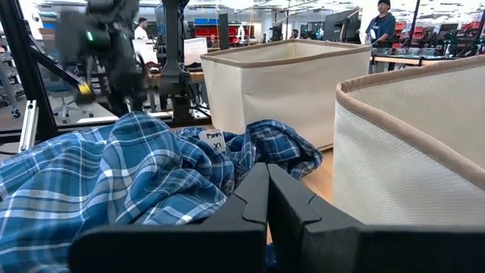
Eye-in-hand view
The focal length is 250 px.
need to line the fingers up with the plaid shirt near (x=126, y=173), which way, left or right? Easy: left.
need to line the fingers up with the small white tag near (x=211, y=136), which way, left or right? Easy: left.
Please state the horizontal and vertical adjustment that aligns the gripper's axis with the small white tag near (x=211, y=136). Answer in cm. It's 5.7 cm to the left and 6.5 cm down.
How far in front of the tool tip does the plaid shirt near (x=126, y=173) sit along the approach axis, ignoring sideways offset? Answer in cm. Roughly 8.6 cm ahead of the tips.
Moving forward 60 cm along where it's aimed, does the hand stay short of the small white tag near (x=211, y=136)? No
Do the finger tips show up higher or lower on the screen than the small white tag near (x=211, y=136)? The finger tips are lower in the image.
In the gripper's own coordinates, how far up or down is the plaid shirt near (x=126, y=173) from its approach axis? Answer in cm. In the end effector's frame, the vertical correction needed to align with the plaid shirt near (x=126, y=173) is 4.5 cm down.
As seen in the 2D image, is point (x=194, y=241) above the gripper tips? No.
